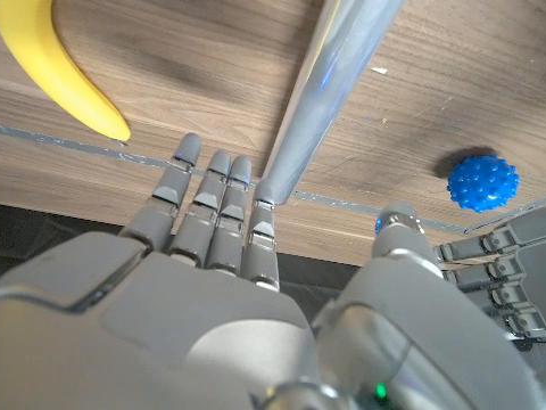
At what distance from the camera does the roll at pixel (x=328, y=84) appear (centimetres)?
Roughly 19.8 centimetres.
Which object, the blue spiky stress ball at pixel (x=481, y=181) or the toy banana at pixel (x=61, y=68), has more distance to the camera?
The blue spiky stress ball sits farther back.
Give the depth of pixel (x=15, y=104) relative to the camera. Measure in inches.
Somewhere near 9.7 inches.
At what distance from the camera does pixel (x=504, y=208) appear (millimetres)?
Maybe 415 millimetres.
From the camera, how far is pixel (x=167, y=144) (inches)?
Approximately 11.7 inches.
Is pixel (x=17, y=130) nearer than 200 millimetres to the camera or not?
No.
